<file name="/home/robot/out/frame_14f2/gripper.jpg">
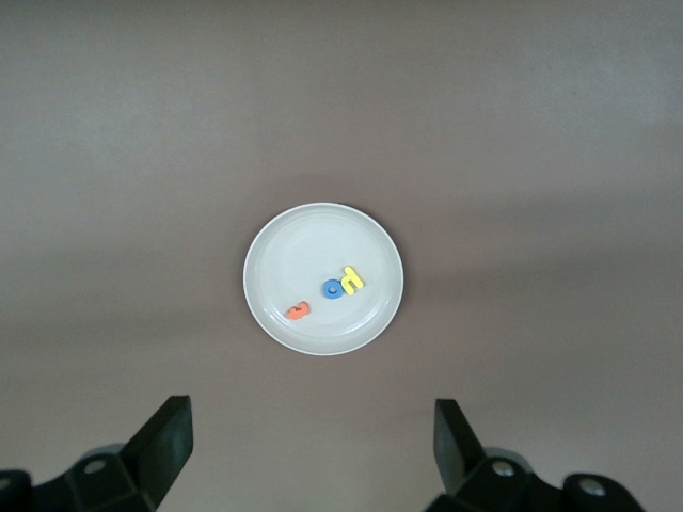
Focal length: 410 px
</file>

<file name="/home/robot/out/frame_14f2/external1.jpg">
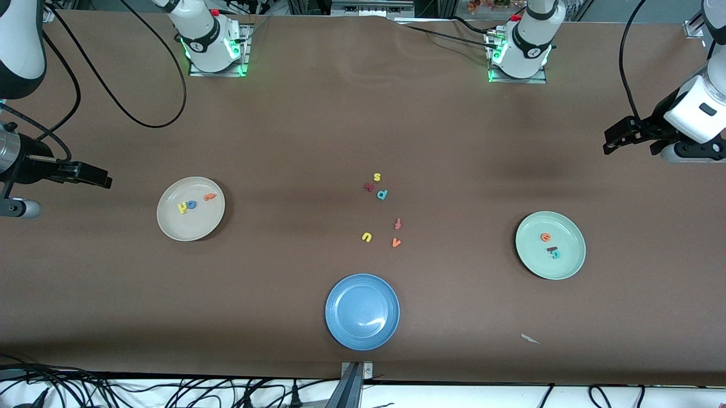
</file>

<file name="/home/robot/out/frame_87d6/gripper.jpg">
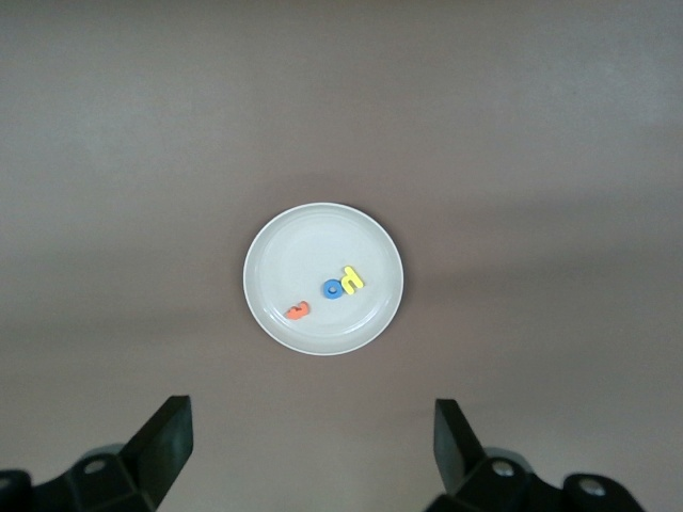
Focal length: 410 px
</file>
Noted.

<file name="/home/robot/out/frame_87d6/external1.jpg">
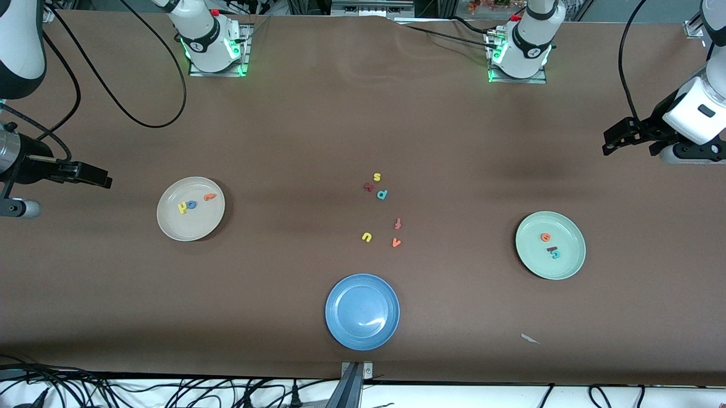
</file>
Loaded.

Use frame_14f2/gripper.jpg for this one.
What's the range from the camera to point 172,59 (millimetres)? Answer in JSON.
{"answer_mm": 473}
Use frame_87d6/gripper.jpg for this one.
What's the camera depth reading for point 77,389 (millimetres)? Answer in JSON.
{"answer_mm": 578}
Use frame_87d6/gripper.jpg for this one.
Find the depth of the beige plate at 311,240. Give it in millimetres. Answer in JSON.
{"answer_mm": 520}
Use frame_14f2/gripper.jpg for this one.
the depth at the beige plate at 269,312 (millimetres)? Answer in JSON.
{"answer_mm": 537}
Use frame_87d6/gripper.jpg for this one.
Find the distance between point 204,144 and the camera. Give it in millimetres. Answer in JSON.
{"answer_mm": 496}
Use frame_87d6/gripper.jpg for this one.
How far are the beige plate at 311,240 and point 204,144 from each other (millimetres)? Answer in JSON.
{"answer_mm": 173}
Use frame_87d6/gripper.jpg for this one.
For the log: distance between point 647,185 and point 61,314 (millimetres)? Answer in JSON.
{"answer_mm": 773}
